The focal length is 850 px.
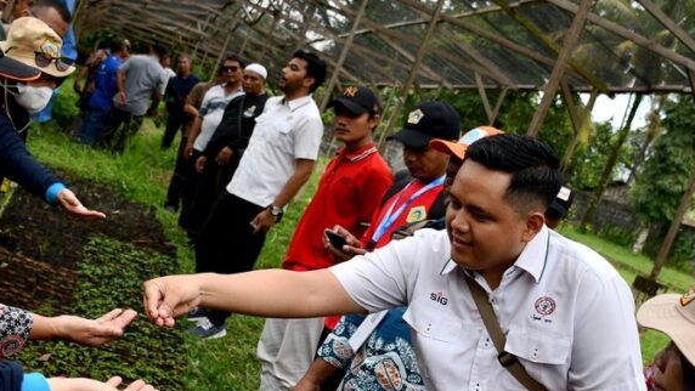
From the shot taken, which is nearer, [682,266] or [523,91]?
[523,91]

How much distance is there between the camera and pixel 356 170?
15.1 ft

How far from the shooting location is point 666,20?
788cm

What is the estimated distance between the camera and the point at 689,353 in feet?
5.67

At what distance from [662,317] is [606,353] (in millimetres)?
534

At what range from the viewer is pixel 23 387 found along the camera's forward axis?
148 centimetres

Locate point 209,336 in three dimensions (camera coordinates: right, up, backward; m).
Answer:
(-0.98, -1.01, -5.98)

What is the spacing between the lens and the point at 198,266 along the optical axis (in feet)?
21.0

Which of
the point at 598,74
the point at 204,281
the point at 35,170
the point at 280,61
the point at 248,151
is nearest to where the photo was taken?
the point at 204,281

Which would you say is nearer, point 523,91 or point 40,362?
point 40,362

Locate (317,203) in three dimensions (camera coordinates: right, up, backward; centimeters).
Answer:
(-16, -5, -468)

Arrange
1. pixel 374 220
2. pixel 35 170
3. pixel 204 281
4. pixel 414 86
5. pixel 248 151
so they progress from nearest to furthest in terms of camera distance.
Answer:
pixel 204 281, pixel 35 170, pixel 374 220, pixel 248 151, pixel 414 86

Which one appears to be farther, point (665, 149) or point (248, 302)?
point (665, 149)

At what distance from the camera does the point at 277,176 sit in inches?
234

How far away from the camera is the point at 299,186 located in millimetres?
5738

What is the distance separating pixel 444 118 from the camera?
12.8 ft

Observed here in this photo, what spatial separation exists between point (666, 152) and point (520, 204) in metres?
32.2

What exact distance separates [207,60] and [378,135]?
784 cm

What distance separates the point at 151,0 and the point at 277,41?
3117 mm

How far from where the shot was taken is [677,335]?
1779 mm

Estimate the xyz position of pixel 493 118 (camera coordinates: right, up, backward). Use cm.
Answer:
(228, 119, -1332)

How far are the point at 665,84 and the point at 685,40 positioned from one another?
2240 millimetres

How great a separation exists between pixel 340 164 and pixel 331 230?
0.70 m
